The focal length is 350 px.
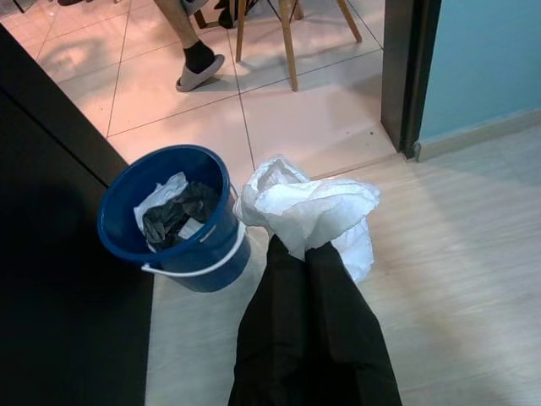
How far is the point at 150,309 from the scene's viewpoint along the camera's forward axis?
875mm

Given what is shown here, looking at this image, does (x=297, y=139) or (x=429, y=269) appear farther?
(x=297, y=139)

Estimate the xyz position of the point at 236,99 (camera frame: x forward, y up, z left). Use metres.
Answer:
(1.282, 0.391, 0.138)

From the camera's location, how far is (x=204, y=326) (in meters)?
0.83

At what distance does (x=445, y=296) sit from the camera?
0.74 m

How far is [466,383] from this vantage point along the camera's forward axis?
64.6 centimetres

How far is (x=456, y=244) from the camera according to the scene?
80.4 centimetres

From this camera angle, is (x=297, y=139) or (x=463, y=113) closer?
(x=463, y=113)

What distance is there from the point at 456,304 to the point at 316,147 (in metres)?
0.57

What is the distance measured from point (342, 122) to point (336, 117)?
32mm

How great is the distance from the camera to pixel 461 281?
29.72 inches

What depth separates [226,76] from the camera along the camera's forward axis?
137.4cm

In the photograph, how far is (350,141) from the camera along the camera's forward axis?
1.05 meters

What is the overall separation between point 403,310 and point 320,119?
0.65 m

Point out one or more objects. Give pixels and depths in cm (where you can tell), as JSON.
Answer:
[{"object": "bucket", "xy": [173, 220], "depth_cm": 73.9}, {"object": "crumpled white tissue", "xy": [308, 212]}]

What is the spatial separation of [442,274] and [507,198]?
268 mm

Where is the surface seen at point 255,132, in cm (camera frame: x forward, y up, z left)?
(116.1, 24.2, 5.9)

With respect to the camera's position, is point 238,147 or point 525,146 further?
point 238,147
